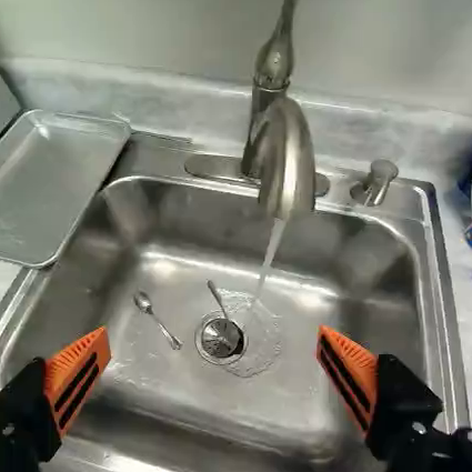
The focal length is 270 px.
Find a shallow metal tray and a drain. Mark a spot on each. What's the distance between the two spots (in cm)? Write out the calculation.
Shallow metal tray: at (17, 210), depth ≈ 46.1 cm
Drain: at (219, 335), depth ≈ 58.4 cm
Difference across the image ≈ 43.5 cm
Depth difference = 58.4 - 46.1 = 12.3 cm
Total distance = √(difference across the image² + depth difference²) = √(43.5² + 12.3²) = 45.2 cm
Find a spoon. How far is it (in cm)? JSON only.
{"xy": [142, 302], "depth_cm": 59.6}
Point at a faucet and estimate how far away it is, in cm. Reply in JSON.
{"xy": [279, 154], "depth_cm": 23.0}
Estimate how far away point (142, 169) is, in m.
0.50
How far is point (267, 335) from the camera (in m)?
0.58
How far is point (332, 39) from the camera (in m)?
0.37
